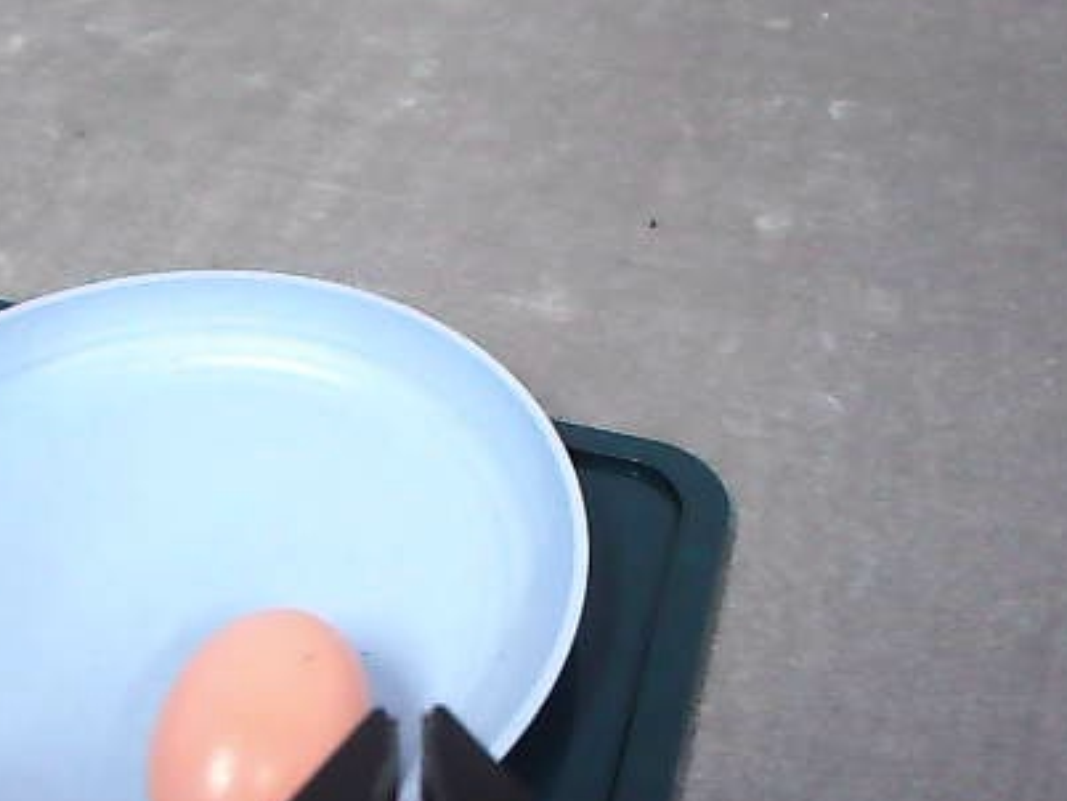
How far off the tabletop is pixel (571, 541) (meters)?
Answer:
Measured up from the tabletop, pixel (571, 541) is at 0.030 meters.
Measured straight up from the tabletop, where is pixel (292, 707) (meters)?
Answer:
Pixel (292, 707) is 0.046 meters above the tabletop.
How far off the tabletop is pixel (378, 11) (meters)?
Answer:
Measured up from the tabletop, pixel (378, 11) is at 0.000 meters.
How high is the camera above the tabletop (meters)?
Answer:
The lens's height over the tabletop is 0.249 meters.
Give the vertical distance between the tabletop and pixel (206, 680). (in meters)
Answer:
Pixel (206, 680) is 0.045 meters above the tabletop.
